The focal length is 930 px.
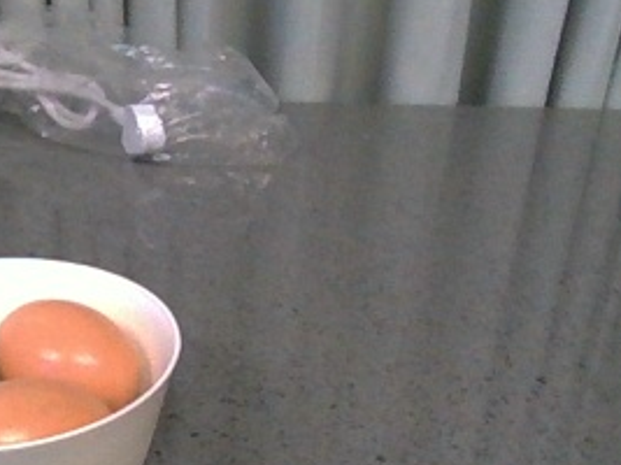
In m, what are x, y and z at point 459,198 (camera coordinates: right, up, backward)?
(0.086, 0.018, -0.575)

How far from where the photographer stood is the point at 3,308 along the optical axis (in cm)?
32.5

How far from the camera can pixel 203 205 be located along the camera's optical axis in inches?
21.05

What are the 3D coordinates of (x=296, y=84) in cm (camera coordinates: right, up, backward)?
(-1.3, 11.5, -76.4)

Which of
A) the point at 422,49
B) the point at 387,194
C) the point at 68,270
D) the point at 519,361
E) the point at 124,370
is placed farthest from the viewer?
the point at 422,49

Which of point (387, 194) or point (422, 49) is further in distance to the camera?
point (422, 49)

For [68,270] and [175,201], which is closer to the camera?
[68,270]

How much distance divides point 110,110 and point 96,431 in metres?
0.40

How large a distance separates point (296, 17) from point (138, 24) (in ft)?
0.40

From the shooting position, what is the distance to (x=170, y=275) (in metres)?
0.45

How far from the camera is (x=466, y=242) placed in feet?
1.68

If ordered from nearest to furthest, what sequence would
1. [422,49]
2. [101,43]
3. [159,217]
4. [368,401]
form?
[368,401]
[159,217]
[101,43]
[422,49]

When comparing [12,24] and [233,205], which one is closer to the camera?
[233,205]

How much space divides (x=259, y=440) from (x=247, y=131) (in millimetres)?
314

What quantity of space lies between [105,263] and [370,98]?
38.9 cm

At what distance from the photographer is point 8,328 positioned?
303 mm

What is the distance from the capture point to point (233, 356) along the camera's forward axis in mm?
378

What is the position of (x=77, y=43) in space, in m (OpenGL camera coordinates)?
(-0.163, 0.132, -0.652)

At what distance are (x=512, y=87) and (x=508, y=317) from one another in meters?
0.40

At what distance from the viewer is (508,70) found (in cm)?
78.9

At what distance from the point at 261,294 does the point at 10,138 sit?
0.28m

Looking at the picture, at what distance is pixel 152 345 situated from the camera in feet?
0.99

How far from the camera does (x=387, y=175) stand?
608 millimetres
